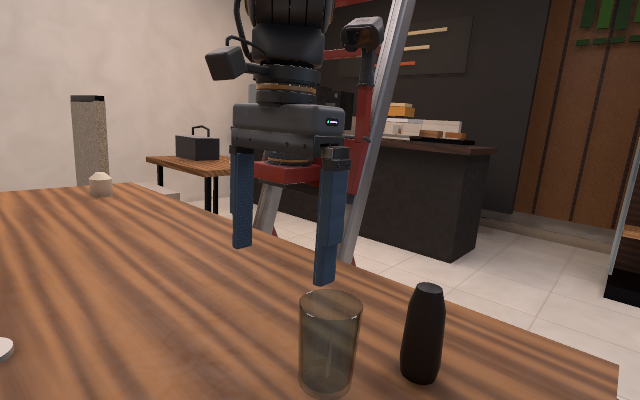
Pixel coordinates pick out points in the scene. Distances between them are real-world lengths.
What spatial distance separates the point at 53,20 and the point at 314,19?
3938mm

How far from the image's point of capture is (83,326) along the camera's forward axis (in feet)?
1.626

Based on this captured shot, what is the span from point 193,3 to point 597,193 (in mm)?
4713

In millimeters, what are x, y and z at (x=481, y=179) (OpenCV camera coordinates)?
(1429, -181, 3166)

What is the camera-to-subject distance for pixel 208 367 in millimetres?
431

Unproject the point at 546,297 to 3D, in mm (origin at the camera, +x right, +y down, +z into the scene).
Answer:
(1557, 670, 2460)

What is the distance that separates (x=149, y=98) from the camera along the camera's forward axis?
153.31 inches

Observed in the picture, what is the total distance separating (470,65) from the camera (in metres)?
3.675

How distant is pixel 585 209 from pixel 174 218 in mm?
3986

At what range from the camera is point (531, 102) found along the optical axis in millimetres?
3369

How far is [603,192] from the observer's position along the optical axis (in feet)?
11.367

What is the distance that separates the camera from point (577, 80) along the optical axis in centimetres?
349.8

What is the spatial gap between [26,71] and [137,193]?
2.791 m

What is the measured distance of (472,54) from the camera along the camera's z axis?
3.650 m

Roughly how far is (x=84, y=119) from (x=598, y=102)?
430.8cm

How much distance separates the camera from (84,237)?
0.836 meters

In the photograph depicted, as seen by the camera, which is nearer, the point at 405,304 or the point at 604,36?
the point at 405,304

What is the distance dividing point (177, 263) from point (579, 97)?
4.123 m

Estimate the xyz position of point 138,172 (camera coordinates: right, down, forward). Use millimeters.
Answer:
(-2005, -304, 3953)

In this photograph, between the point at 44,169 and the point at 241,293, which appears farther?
the point at 44,169

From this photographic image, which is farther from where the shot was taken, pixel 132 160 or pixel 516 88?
pixel 132 160

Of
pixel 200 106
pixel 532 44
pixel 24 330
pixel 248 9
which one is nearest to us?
pixel 248 9

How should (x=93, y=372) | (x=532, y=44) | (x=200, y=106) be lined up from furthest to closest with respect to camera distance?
(x=200, y=106) > (x=532, y=44) > (x=93, y=372)
